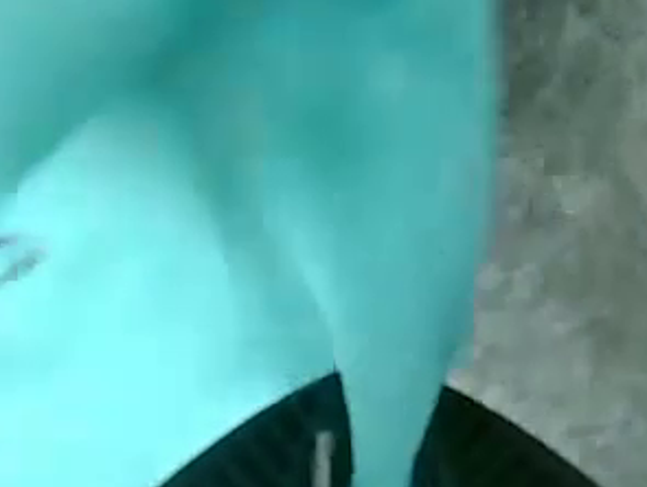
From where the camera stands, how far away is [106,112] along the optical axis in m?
0.127

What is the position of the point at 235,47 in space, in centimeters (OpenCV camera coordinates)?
(-1.1, -2.4, 12.2)

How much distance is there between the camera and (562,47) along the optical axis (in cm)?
12.8

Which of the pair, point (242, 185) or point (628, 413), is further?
point (628, 413)

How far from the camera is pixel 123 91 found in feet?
0.412

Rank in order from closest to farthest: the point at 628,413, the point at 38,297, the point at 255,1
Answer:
the point at 255,1 < the point at 38,297 < the point at 628,413

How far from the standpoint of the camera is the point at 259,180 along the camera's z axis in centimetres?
13.0

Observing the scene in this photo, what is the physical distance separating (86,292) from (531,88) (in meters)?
0.067

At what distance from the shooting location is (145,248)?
0.136m

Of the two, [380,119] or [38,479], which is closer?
[380,119]

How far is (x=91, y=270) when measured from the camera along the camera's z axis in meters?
0.138

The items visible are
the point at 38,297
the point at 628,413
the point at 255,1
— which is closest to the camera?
the point at 255,1

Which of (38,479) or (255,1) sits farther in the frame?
(38,479)

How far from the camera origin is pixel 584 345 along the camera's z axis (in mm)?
155

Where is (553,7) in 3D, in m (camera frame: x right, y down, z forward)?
(0.030, -0.030, 0.125)

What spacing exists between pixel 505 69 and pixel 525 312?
0.140ft

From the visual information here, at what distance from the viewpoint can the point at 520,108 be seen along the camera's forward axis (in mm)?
132

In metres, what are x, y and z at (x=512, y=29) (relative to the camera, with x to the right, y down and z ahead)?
(0.024, -0.027, 0.124)

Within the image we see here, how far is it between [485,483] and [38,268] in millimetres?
67

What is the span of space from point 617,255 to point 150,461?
0.077 metres

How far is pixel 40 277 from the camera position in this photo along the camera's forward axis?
0.455 ft

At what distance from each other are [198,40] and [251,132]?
1.3 centimetres

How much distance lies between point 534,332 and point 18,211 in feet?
0.253
